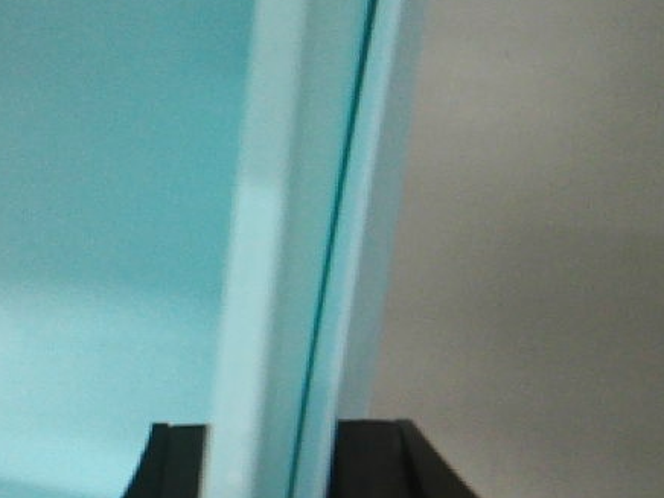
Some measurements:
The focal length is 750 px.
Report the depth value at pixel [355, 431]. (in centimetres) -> 10.3 centimetres
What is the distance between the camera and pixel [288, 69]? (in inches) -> 3.2 inches
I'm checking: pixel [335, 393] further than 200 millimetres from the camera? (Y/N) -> N
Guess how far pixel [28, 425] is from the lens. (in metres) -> 0.203 metres
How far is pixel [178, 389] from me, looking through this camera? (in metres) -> 0.206 metres
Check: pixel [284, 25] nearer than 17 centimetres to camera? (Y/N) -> Y
